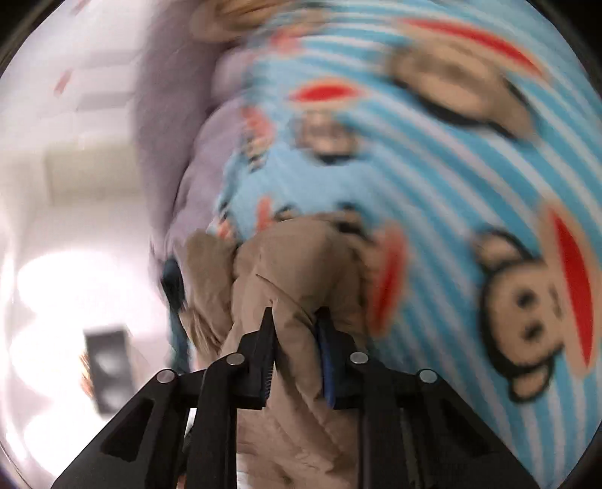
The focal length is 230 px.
**Question:** How far away from the viewer does the point near 452,188 sit?
**Answer:** ~0.082 m.

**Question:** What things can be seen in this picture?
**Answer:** Patterned fabric, tan cloth, purplish-grey fabric, black gripper

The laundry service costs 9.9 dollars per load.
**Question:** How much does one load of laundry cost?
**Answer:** 9.9 dollars

**Question:** What's the 3D distance point 348,244 to the point near 452,188?
**Answer:** ~0.069 m.

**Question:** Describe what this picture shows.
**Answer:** A black gripper is at a bunched piece of tan cloth, next to blue striped fabric printed with cartoon monkeys.

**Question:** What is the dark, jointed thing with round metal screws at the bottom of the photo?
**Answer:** A black gripper

